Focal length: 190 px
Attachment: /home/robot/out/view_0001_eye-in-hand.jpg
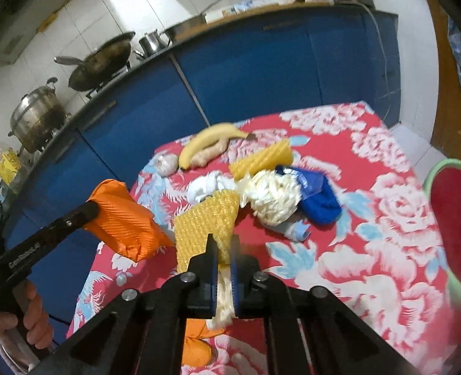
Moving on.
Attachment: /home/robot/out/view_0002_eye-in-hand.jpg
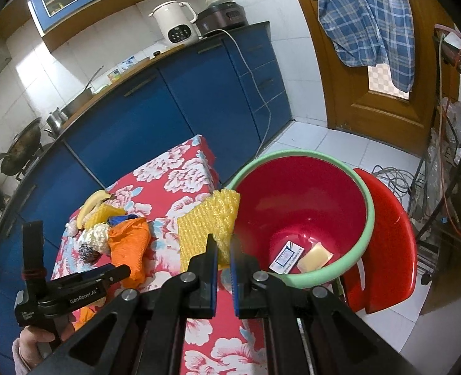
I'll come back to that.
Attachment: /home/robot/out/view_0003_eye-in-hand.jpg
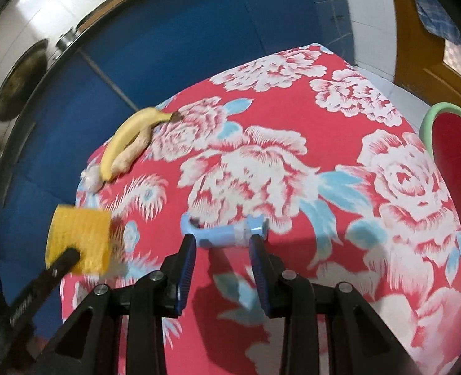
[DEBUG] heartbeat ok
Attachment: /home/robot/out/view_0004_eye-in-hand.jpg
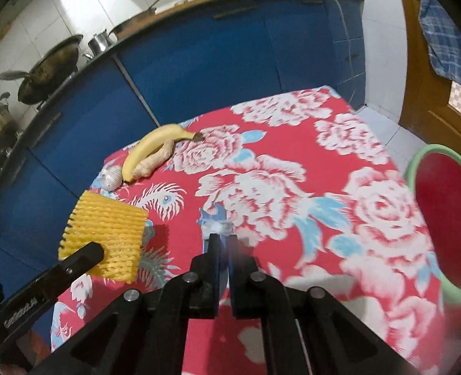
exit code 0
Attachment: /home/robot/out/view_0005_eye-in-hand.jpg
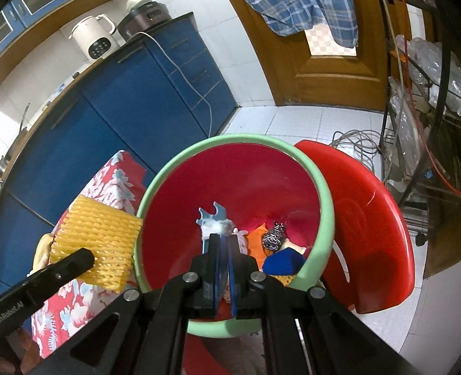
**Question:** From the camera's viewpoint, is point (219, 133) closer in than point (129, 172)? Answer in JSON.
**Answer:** {"answer": false}

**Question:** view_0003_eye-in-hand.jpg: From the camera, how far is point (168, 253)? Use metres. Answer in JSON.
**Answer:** {"answer_m": 0.163}

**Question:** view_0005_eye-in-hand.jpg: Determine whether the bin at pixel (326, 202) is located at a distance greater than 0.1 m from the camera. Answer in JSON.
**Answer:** {"answer": true}

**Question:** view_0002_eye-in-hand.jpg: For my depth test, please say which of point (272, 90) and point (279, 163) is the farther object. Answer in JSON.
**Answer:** {"answer": "point (272, 90)"}

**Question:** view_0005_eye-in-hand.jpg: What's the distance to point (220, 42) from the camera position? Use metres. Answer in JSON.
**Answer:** {"answer_m": 0.894}

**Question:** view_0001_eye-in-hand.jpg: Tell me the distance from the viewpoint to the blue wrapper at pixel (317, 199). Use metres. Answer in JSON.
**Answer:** {"answer_m": 0.188}

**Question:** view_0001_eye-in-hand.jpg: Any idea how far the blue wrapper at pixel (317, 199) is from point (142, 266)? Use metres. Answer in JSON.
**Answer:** {"answer_m": 0.259}

